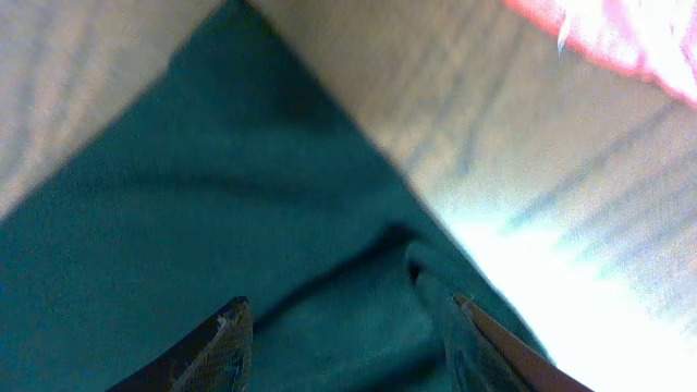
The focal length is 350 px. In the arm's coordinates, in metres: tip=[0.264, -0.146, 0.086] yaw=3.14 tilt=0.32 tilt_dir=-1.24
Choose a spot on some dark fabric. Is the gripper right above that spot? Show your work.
Dark fabric: at (231, 197)
Where the gripper would land: (365, 235)
Gap right in the picture ≈ -0.076 m
Gap up in the picture ≈ 0.020 m
Picture right, in the arm's axes = (cos(yaw), sin(yaw)) = (cos(3.14), sin(3.14)) = (-1.000, 0.002)
Picture up, in the arm's axes = (-sin(yaw), cos(yaw)) = (-0.002, -1.000)
Move = gap right × picture right + gap up × picture up = -0.076 × (-1.000, 0.002) + 0.020 × (-0.002, -1.000) = (0.076, -0.020) m
Goal = tip + move = (0.264, -0.146) + (0.076, -0.020) = (0.340, -0.166) m
Distance to move = √(0.076² + (-0.020)²) = 0.079 m
Lined up (within 0.02 m)? 0.079 ≥ 0.02, so no
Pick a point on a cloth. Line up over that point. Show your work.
Cloth: at (633, 34)
Where the gripper would land: (365, 235)
Gap right in the picture ≈ 0.115 m
Gap up in the picture ≈ 0.097 m
Picture right, in the arm's axes = (cos(yaw), sin(yaw)) = (cos(3.14), sin(3.14)) = (-1.000, 0.002)
Picture up, in the arm's axes = (-sin(yaw), cos(yaw)) = (-0.002, -1.000)
Move = gap right × picture right + gap up × picture up = 0.115 × (-1.000, 0.002) + 0.097 × (-0.002, -1.000) = (-0.115, -0.097) m
Goal = tip + move = (0.264, -0.146) + (-0.115, -0.097) = (0.149, -0.243) m
Distance to move = √((-0.115)² + (-0.097)²) = 0.150 m
Lined up before moving (within 0.02 m)? 0.150 ≥ 0.02, so no
